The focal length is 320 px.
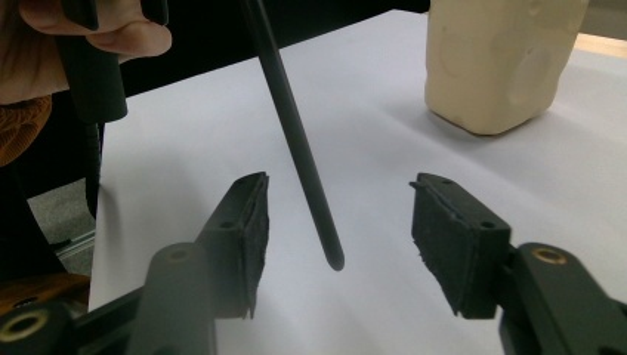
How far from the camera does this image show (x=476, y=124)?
0.814 feet

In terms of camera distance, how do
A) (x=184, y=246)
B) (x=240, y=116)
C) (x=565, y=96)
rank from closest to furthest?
(x=184, y=246) < (x=565, y=96) < (x=240, y=116)

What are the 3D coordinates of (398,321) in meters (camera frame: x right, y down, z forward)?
(0.043, 0.073, 0.160)

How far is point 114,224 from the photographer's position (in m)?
0.253

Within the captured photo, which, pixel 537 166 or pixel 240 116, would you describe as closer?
pixel 537 166

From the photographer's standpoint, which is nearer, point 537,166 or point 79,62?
point 79,62

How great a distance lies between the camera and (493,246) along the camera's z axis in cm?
6.9

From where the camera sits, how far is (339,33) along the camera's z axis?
0.521 m

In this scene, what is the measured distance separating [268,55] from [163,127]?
1.072ft

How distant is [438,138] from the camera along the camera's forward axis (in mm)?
267

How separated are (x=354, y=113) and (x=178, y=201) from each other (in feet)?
0.600

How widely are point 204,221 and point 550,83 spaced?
0.910ft

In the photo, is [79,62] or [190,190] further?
[190,190]

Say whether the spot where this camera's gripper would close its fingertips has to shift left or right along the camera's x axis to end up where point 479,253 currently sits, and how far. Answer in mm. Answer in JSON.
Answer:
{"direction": "right", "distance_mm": 27}

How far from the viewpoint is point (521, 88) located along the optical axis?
0.743 feet

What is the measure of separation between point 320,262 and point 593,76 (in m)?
0.313

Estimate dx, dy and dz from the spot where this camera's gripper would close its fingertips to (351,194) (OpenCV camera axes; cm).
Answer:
(1.9, 0.6, 12.2)

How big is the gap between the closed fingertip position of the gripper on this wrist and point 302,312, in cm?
9.1

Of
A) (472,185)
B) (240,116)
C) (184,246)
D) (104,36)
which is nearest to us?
(184,246)

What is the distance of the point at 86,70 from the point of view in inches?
6.16

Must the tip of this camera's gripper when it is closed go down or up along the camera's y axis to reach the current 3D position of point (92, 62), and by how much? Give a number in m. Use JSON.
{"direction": "up", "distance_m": 0.062}

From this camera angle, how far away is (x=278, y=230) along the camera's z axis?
22.0 cm

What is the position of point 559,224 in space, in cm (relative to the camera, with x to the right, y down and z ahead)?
(14.4, 2.8, 18.6)

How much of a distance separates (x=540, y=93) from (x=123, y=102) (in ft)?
0.926

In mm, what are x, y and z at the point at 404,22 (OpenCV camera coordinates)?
(145, -244, 507)

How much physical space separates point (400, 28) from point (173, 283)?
522mm

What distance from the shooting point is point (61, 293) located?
251 millimetres
